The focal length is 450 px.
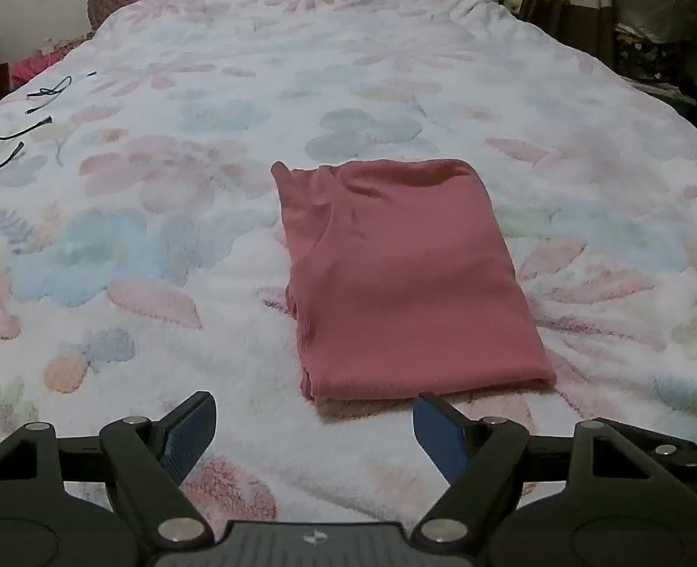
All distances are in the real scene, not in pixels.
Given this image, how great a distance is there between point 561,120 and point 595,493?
766 mm

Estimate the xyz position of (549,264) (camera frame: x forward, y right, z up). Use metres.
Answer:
(0.392, 0.191, 0.019)

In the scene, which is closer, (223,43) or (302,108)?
(302,108)

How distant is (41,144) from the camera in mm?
620

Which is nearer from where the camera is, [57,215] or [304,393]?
[304,393]

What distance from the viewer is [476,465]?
0.080 m

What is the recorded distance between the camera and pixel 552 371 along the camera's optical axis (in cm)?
28.4

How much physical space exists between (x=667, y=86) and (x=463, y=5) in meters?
1.002

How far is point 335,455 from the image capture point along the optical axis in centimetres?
24.7

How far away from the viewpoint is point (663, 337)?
0.322m

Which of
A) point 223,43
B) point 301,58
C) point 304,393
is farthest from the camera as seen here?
point 223,43

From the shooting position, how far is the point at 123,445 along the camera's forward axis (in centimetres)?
8.1

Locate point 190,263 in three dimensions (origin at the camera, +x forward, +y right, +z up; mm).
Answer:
(380, -141, 19)

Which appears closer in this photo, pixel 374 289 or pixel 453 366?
pixel 453 366

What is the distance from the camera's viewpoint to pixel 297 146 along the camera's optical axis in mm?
583

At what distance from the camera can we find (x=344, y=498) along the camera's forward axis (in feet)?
0.742

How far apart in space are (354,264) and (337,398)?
0.108m

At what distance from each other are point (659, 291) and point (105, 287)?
1.670ft

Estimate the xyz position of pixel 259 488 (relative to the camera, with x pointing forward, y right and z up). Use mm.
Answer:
(227, -49, -115)

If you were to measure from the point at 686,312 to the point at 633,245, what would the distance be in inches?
4.39

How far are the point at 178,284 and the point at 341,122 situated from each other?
397 mm

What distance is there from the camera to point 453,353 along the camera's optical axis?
0.960ft

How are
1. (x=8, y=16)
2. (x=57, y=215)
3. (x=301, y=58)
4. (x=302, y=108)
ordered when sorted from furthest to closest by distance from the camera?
(x=8, y=16)
(x=301, y=58)
(x=302, y=108)
(x=57, y=215)
